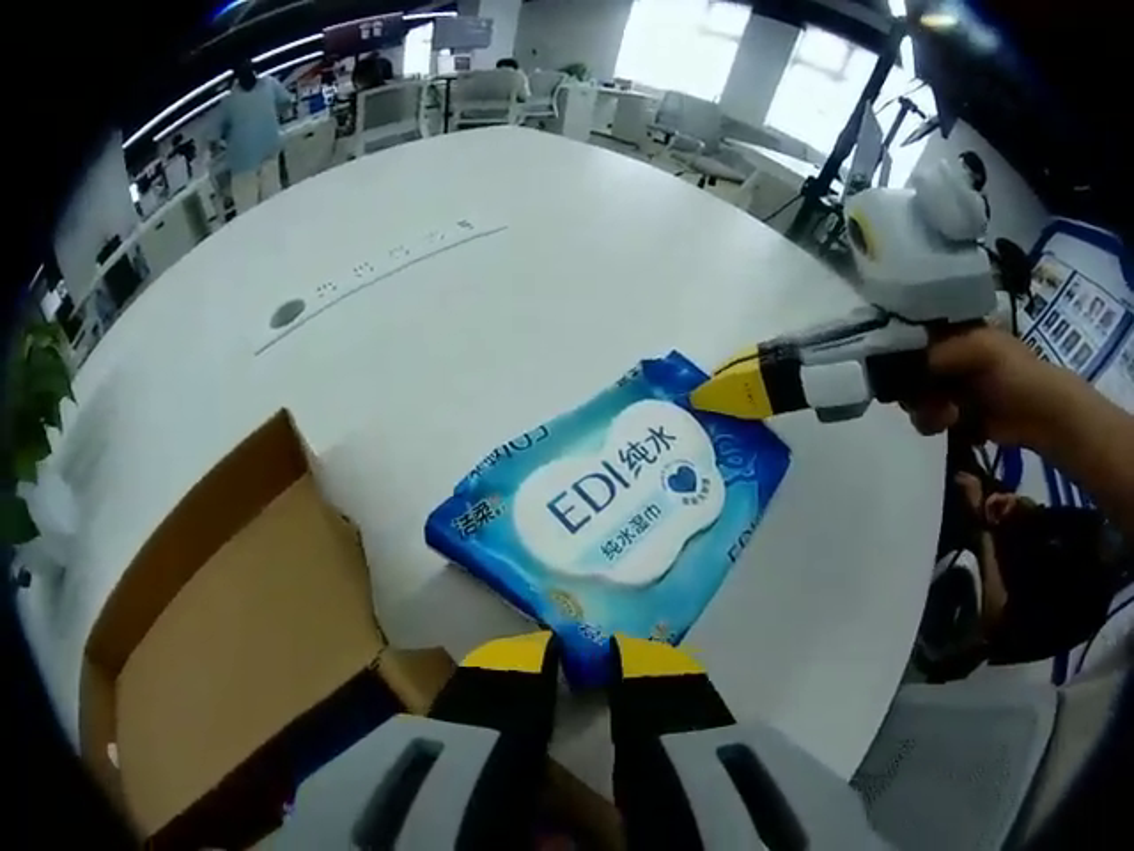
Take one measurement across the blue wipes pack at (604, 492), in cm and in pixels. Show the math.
Real size ≈ 11.4 cm
Opposite edges: (538, 427), (712, 597)
Apparent size = sqrt((712 - 538)^2 + (597 - 427)^2) = 243 px
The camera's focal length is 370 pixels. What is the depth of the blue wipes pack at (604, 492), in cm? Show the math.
Distance = focal length * real size / apparent size = 370 * 11.4 / 243 = 17.4 cm
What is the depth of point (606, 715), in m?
0.16
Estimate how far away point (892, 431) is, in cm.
29.9
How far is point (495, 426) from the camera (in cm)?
22.4
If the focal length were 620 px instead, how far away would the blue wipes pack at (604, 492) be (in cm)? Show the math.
Distance = focal length * real size / apparent size = 620 * 11.4 / 243 = 29.1 cm
